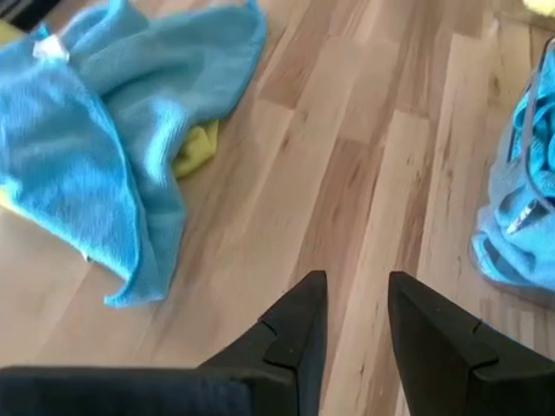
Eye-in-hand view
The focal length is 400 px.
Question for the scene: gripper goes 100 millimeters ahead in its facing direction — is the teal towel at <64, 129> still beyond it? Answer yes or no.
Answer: Yes
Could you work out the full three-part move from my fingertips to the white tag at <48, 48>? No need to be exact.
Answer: Left 223 millimeters / up 79 millimeters / forward 228 millimeters
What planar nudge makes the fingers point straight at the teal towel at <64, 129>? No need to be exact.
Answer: Left 197 millimeters / up 23 millimeters
